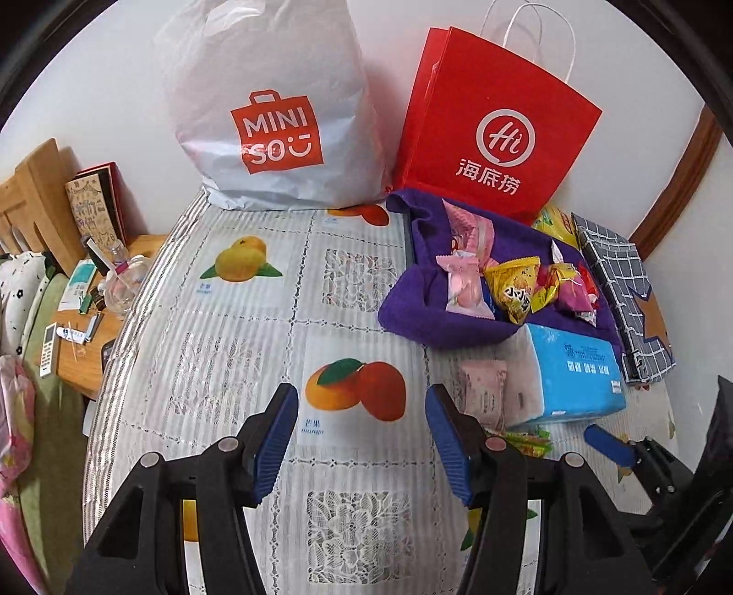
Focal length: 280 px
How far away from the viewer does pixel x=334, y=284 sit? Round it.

28 cm

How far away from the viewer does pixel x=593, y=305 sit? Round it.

28 cm

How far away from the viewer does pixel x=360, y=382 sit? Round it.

23 cm

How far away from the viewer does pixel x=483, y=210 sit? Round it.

36 cm

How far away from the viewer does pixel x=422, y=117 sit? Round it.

27 cm

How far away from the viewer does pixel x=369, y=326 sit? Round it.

26 cm

